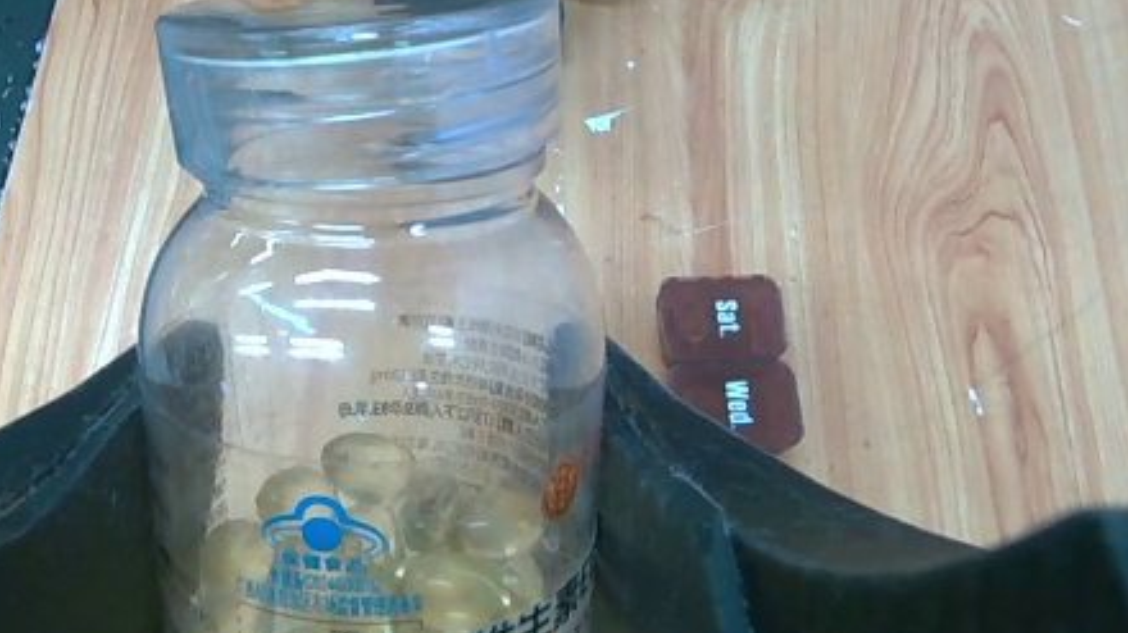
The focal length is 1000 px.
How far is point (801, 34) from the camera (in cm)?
39.2
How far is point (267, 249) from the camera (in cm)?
8.9
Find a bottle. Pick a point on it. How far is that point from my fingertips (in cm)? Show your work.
Where the fingertips would meet: at (384, 345), depth ≈ 14.9 cm
Bottle: at (375, 347), depth ≈ 8.6 cm
Forward = object depth − fingertip depth = 8.6 − 14.9 = -6.3 cm
Right of the fingertips ≈ 0.2 cm
Down from the fingertips ≈ -0.8 cm
Total distance = √(forward² + right² + down²) = √((-6.3)² + 0.2² + (-0.8)²) = 6.4 cm
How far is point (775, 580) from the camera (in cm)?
5.7
